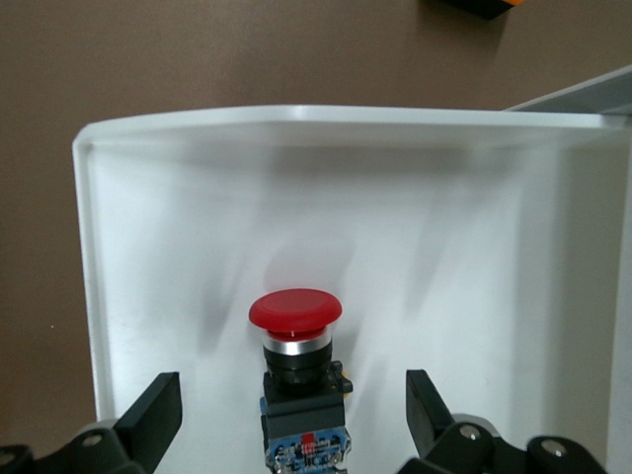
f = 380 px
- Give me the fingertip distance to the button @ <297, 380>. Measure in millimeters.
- 6 mm
